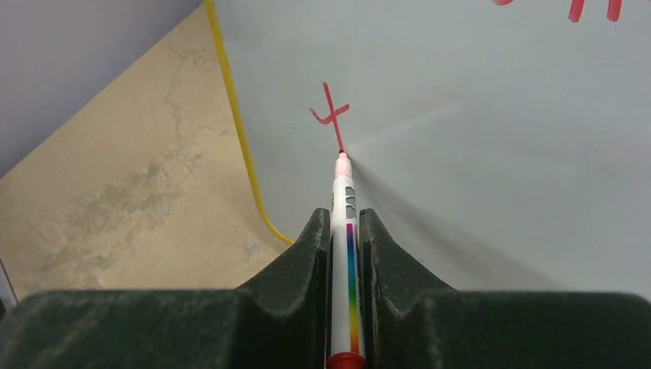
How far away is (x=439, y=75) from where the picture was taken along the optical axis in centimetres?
15.5

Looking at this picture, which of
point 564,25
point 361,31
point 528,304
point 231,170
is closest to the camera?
point 528,304

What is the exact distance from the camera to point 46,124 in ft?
1.749

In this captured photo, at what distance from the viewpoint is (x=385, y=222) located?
0.222m

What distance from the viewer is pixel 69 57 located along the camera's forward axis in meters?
0.512

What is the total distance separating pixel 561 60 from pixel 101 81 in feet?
1.870

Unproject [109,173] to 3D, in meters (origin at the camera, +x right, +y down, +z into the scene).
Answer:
(-0.228, -0.012, 0.444)

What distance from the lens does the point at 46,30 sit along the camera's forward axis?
1.578 feet

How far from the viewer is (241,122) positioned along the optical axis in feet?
0.847

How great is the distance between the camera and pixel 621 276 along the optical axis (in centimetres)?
15.1

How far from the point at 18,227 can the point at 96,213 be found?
10.2 cm

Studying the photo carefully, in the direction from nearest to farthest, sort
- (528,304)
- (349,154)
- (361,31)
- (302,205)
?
(528,304) < (361,31) < (349,154) < (302,205)

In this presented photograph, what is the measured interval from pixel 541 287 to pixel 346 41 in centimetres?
14.0

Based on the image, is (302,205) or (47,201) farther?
(47,201)

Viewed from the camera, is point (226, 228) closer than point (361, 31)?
No

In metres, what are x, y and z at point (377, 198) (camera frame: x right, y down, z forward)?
(0.028, 0.007, 0.216)

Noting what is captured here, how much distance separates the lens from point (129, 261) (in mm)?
372

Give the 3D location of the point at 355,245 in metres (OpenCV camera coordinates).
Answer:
(0.010, 0.019, 0.129)

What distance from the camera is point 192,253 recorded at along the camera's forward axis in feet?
1.156

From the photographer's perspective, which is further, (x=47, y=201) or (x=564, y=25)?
(x=47, y=201)

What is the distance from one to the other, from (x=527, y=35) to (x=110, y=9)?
53.7 cm

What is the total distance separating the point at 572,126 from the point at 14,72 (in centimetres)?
57.2

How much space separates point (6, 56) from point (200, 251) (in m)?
0.341
